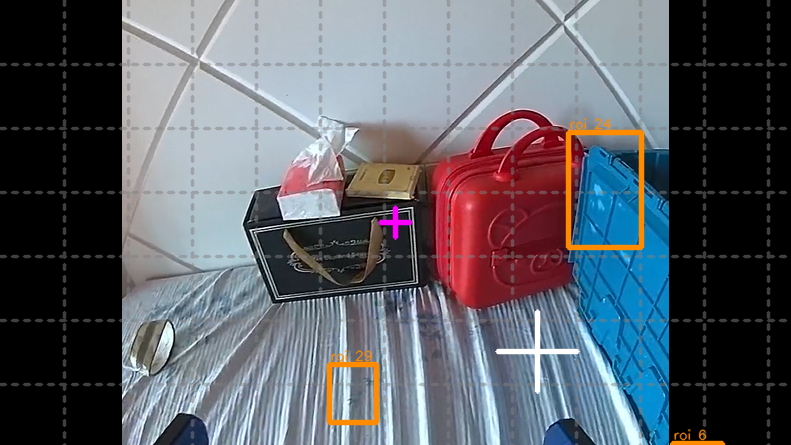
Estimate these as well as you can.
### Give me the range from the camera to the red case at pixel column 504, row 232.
560 millimeters.

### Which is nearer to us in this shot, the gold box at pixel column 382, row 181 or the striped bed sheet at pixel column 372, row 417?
The striped bed sheet.

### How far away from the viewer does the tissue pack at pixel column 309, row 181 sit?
581 millimeters.

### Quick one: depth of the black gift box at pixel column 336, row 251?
656 millimeters.

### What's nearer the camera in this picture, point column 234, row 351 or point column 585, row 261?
Point column 585, row 261.

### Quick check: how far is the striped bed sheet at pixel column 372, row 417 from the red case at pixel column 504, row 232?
319 millimeters.

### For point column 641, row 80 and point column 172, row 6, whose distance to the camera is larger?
Point column 641, row 80.

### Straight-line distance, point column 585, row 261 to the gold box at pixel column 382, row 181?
332 millimeters.

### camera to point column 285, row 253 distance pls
650 millimeters.

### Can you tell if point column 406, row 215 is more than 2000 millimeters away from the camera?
No.

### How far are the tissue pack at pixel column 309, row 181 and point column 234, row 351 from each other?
317 millimeters.

